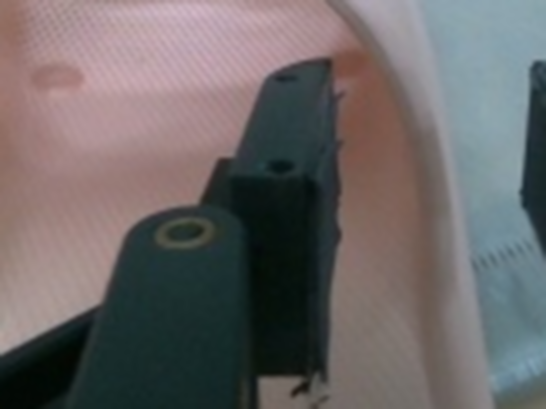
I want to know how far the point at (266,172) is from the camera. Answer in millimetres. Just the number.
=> 82
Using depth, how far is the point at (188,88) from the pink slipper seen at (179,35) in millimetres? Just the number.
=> 13
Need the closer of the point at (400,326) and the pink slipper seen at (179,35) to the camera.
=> point at (400,326)
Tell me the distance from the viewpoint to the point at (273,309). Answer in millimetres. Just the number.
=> 85
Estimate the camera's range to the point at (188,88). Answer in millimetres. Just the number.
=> 167
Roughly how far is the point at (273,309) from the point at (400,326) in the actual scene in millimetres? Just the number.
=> 60
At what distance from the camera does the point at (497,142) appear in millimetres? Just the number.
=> 173
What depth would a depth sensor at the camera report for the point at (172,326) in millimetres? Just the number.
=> 65
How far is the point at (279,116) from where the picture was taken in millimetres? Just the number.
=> 92
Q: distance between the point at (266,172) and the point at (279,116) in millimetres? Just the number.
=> 13
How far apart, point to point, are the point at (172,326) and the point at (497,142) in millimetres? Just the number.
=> 128
